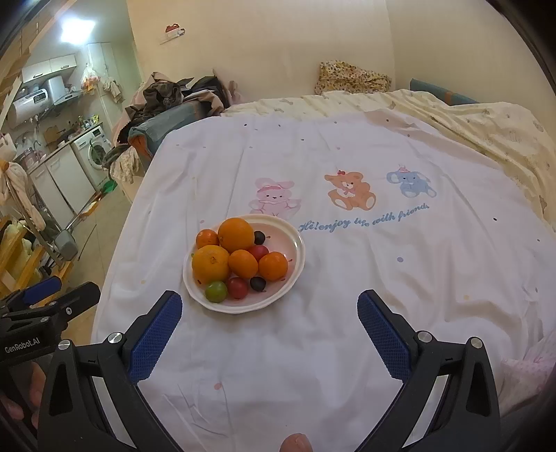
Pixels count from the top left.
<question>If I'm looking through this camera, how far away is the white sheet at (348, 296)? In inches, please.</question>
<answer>It's roughly 10.6 inches from the lens.</answer>
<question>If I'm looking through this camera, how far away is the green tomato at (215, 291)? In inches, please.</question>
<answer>It's roughly 11.2 inches from the lens.</answer>
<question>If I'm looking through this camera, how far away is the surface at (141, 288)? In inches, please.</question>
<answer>It's roughly 12.1 inches from the lens.</answer>
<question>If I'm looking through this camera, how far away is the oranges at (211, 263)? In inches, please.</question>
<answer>It's roughly 11.8 inches from the lens.</answer>
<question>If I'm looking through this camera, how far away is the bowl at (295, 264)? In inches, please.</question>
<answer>It's roughly 12.3 inches from the lens.</answer>
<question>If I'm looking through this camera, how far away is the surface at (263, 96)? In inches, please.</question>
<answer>It's roughly 55.1 inches from the lens.</answer>
